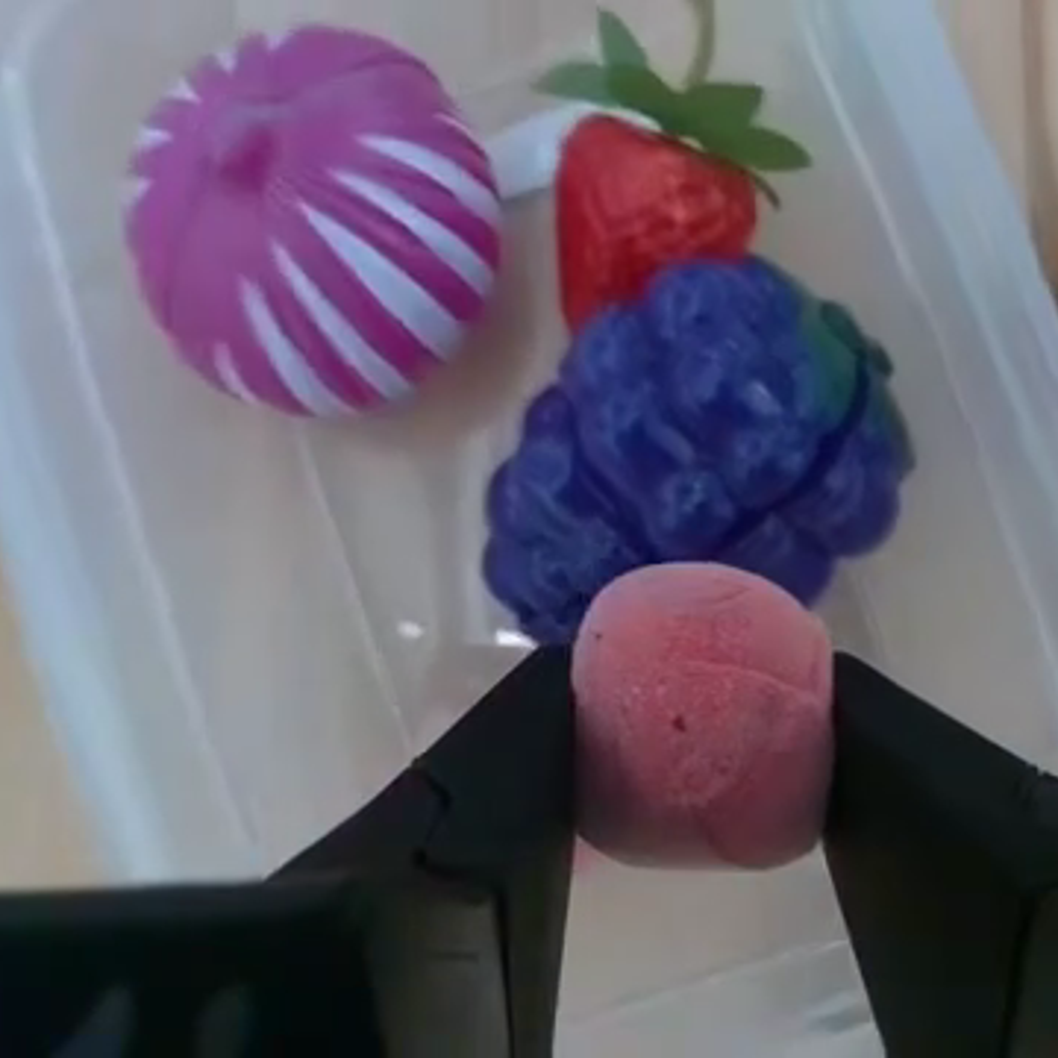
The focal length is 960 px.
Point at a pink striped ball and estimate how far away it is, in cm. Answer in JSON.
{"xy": [307, 213], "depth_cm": 12.1}
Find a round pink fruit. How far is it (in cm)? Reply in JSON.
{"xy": [700, 721], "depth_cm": 9.0}
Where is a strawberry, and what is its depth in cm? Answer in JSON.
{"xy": [659, 189], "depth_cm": 13.2}
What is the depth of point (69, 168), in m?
0.171
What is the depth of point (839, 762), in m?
0.091
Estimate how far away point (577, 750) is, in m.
0.089
